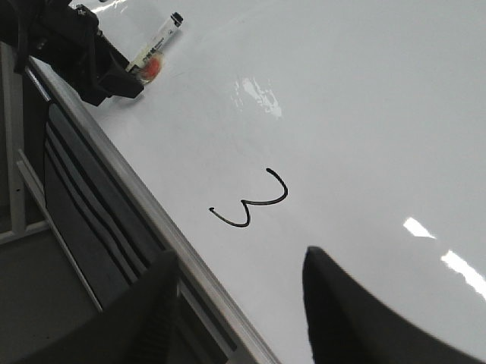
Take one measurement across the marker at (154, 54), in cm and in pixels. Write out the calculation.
Actual span: about 8.4 cm
Opposite edges: (136, 77), (180, 25)
Apparent span = sqrt((180 - 136)^2 + (77 - 25)^2) = 68 px
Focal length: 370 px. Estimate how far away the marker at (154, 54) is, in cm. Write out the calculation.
Depth = focal length * actual span / apparent span = 370 * 8.4 / 68 = 45.7 cm
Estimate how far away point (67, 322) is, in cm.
111.0
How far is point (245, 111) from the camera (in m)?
0.407
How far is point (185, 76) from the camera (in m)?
0.452
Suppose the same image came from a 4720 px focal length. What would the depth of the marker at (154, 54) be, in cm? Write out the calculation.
Depth = focal length * actual span / apparent span = 4720 * 8.4 / 68 = 583.1 cm
